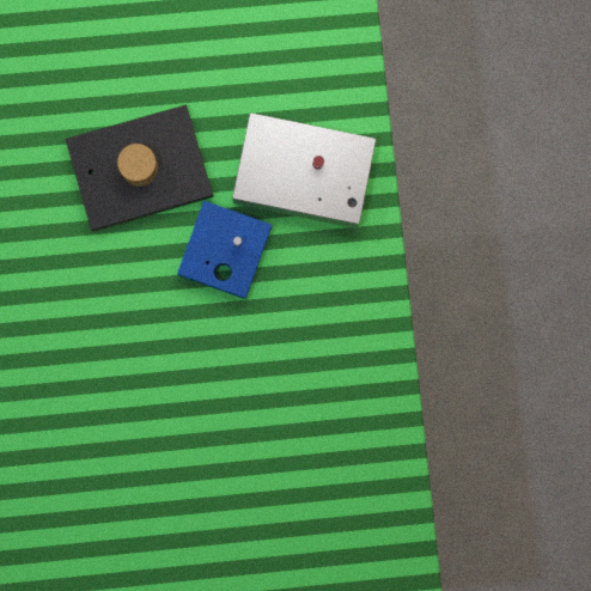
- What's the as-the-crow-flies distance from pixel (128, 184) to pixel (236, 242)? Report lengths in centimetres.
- 15.8 cm.
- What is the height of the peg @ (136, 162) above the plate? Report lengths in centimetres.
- 3.1 cm.
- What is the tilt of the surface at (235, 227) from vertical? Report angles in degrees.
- 90°.
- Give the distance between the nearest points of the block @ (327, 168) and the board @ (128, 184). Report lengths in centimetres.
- 2.5 cm.
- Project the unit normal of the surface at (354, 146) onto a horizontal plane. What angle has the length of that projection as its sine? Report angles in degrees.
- 0°.
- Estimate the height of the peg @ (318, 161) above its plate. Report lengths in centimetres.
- 1.3 cm.
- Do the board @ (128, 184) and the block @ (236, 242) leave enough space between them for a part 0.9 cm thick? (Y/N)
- N.
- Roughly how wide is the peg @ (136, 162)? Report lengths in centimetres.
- 4.5 cm.
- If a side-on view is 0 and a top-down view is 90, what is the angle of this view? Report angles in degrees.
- 84°.
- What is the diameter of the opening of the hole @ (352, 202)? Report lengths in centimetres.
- 1.2 cm.
